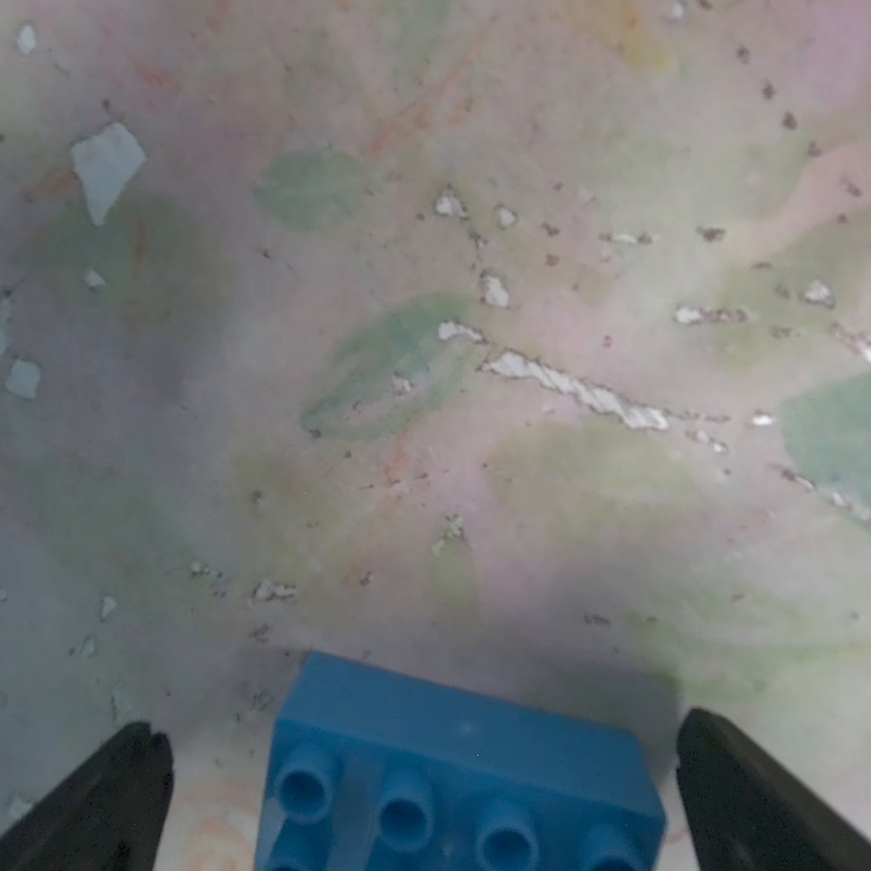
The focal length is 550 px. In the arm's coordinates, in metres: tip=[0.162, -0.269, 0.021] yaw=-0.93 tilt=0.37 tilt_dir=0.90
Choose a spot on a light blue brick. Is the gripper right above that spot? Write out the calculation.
Light blue brick: pixel (462, 774)
Spot straight below the gripper: (422, 727)
Error right in the image ≈ 0.007 m
Error up in the image ≈ 0.000 m
Image right, in the arm's axes = (cos(yaw), sin(yaw)) = (cos(-0.93), sin(-0.93)) = (0.598, -0.802)
Image up, in the arm's axes = (-sin(yaw), cos(yaw)) = (0.802, 0.598)
Move = error right × image right + error up × image up = 0.007 × (0.598, -0.802) + 0.000 × (0.802, 0.598) = (0.004, -0.006) m
Goal = tip + move = (0.162, -0.269) + (0.004, -0.006) = (0.166, -0.275) m
Length of the move = √(0.004² + (-0.006)²) = 0.007 m
Lined up (within 0.02 m)? 0.007 < 0.02, so yes
